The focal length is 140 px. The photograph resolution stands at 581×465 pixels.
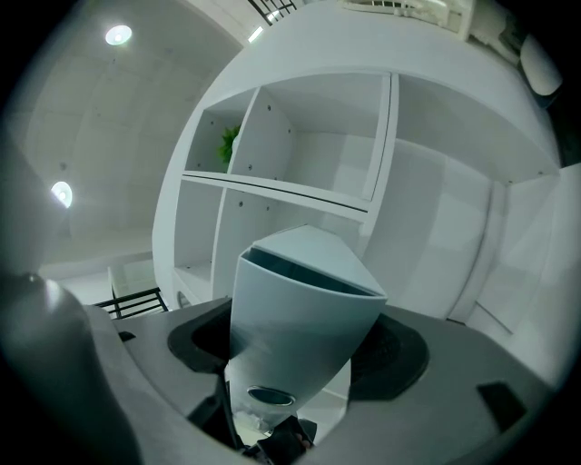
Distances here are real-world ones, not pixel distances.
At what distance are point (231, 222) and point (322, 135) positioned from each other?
1.398ft

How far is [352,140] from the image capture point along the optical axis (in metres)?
0.382

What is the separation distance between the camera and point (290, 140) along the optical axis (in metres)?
0.442

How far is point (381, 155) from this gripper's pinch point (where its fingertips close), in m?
0.223

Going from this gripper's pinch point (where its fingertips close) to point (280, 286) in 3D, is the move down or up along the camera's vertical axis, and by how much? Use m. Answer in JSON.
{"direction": "up", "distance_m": 0.032}

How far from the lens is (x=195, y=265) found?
1.884 feet

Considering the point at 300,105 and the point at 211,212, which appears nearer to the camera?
the point at 300,105

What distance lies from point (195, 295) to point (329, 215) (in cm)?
54.5

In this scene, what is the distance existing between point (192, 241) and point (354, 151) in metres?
0.746

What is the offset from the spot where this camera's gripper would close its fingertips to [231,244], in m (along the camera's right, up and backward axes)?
(-0.170, 0.018, -0.271)

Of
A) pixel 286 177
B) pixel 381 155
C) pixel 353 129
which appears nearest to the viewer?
pixel 381 155

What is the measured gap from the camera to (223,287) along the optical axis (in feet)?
1.306

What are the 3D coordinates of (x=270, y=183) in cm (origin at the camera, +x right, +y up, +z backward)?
(-4.0, 9.5, -25.2)

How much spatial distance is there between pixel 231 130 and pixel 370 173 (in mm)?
457

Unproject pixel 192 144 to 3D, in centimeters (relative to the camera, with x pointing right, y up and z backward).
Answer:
(-38.1, 33.4, -40.1)

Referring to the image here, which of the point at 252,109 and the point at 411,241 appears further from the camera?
the point at 411,241

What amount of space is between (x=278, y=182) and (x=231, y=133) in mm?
325

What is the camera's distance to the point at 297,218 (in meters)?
0.482

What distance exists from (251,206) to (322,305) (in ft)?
1.288

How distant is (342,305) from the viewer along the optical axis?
0.049 m

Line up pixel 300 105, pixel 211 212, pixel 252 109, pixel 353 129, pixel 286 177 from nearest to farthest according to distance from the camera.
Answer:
pixel 252 109
pixel 300 105
pixel 353 129
pixel 286 177
pixel 211 212

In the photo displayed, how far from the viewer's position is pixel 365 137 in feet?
1.193

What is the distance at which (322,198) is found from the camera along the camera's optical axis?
0.695 feet

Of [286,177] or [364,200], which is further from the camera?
[286,177]

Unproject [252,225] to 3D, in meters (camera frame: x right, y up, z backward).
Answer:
(-0.128, 0.022, -0.436)

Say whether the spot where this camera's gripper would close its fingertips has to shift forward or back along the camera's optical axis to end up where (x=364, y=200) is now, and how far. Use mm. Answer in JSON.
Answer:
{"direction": "forward", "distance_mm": 78}

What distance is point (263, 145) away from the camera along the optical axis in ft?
1.157
